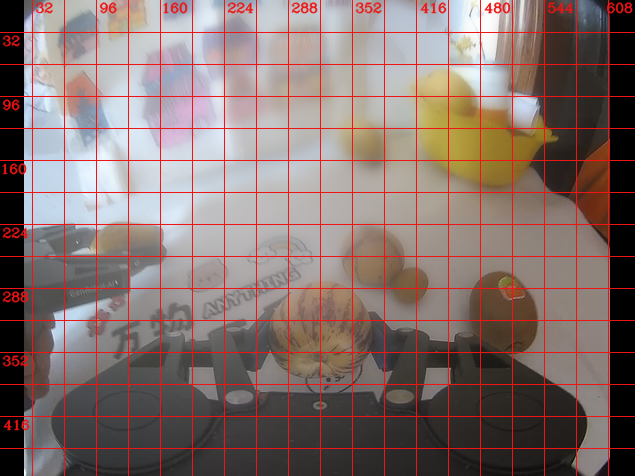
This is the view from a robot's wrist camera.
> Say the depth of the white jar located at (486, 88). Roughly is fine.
24 centimetres.
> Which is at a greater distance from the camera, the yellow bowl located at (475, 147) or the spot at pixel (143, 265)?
The yellow bowl located at (475, 147).
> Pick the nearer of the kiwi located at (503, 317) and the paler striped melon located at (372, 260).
The kiwi.
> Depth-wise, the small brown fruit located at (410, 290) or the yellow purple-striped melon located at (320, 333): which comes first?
The yellow purple-striped melon.
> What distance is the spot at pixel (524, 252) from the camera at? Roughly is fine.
24 centimetres.
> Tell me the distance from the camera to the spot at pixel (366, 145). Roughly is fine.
33 centimetres.
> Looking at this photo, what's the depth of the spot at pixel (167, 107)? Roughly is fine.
22 centimetres.
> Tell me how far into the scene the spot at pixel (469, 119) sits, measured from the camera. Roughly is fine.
23 centimetres.
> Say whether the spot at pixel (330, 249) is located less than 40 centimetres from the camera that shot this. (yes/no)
Yes.
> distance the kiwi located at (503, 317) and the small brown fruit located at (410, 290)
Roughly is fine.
7 centimetres.
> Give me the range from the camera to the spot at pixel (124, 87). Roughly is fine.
18 centimetres.
